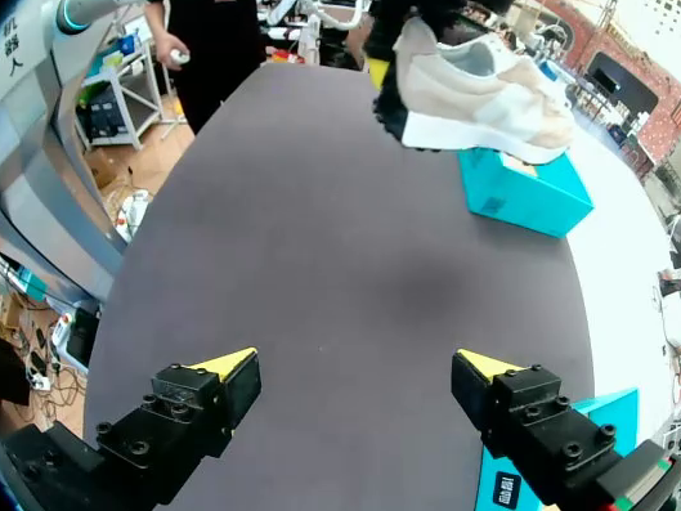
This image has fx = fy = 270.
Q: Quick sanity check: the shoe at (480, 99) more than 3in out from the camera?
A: yes
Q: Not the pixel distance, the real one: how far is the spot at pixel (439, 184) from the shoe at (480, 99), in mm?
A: They're about 365mm apart.
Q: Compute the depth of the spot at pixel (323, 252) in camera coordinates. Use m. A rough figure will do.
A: 0.43m, roughly.
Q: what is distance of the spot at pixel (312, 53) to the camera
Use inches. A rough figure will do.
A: Roughly 66in from the viewpoint.
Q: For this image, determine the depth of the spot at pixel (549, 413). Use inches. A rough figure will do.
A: It's 2in away.
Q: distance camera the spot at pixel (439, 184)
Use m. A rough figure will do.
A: It's roughly 0.55m from the lens.
